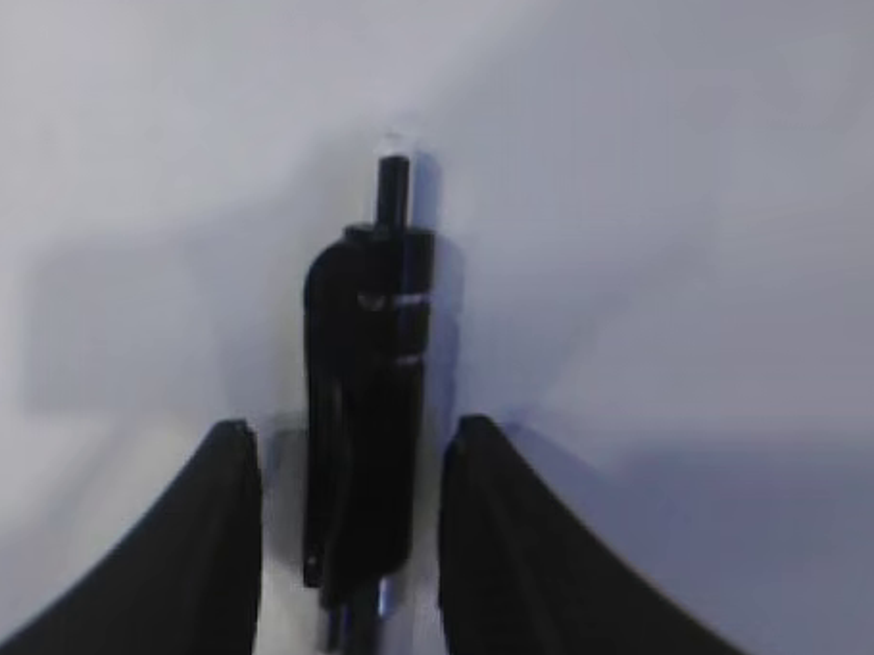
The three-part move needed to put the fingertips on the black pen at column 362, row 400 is 0.2 centimeters right, 0.8 centimeters up and 0.2 centimeters back.
